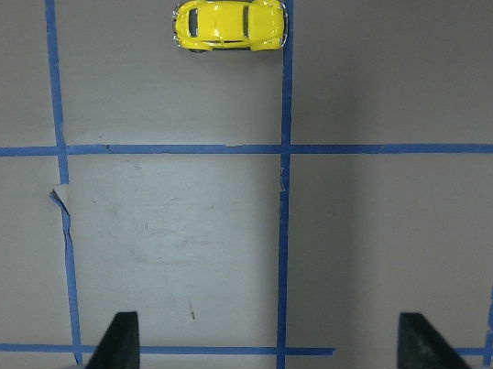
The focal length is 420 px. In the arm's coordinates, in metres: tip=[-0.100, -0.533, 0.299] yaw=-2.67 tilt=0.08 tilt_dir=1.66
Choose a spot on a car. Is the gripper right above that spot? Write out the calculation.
Car: at (206, 26)
Going straight down, the gripper lands at: (252, 171)
Error right in the picture: about -0.044 m
Error up in the picture: about 0.148 m
Picture right, in the arm's axes = (cos(yaw), sin(yaw)) = (cos(-2.67), sin(-2.67)) = (-0.891, -0.454)
Picture up, in the arm's axes = (-sin(yaw), cos(yaw)) = (0.454, -0.891)
Move = error right * picture right + error up * picture up = -0.044 * (-0.891, -0.454) + 0.148 * (0.454, -0.891) = (0.106, -0.112) m
Target = tip + move = (-0.100, -0.533) + (0.106, -0.112) = (0.006, -0.645) m
Length of the move = sqrt(0.106^2 + (-0.112)^2) = 0.154 m
Lined up (within 0.02 m)? 0.154 >= 0.02, so no
